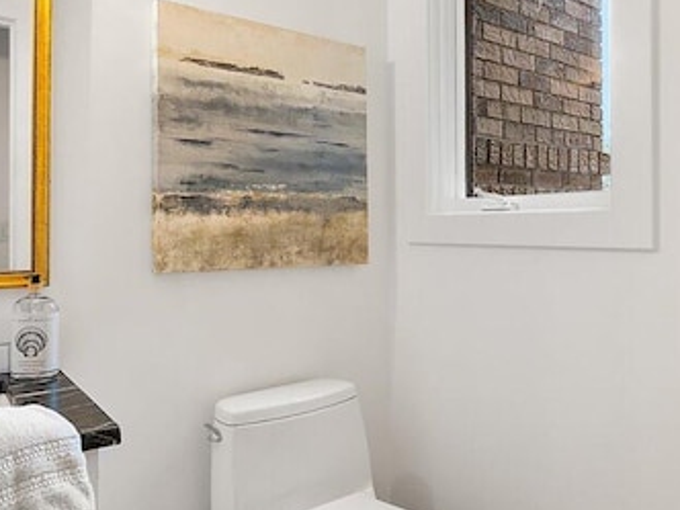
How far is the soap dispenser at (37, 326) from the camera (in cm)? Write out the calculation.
Edges: (34, 274), (34, 379)
Actual size ≈ 22.6 cm
Size in the image = 379 − 274 = 105 px
Focal length ≈ 620 px
Distance from the camera = focal length × actual size / size in the image = 620 × 22.6 / 105 = 133.4 cm
